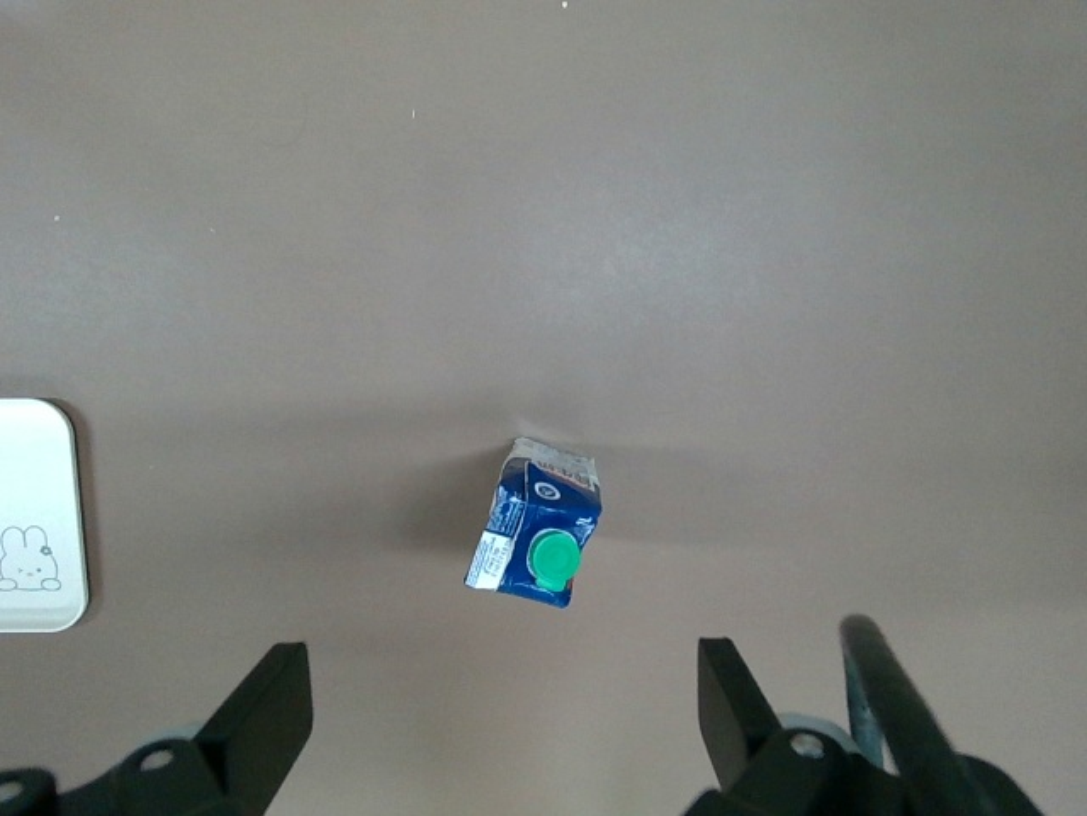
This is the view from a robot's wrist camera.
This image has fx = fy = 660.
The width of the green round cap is 31 mm.
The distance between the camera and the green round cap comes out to 403 mm.
